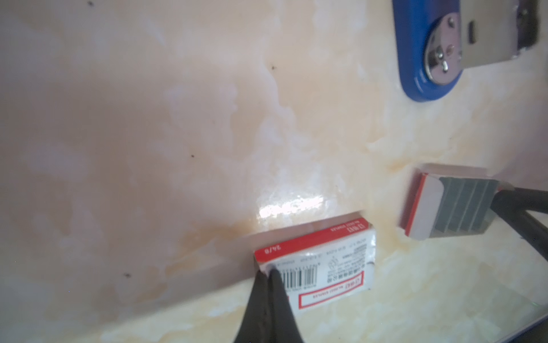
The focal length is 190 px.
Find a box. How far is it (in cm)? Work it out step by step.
Position in the image: (324, 262)
Endpoints: (311, 233), (333, 300)
Apparent size = √((333 - 311)² + (300 - 233)²) = 71 px
Physical size ≈ 3.8 cm
Depth = focal length · physical size / apparent size = 190 · 3.8 / 71 = 10.2 cm
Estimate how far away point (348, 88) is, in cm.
9.2
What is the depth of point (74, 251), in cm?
7.5
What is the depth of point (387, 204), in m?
0.119
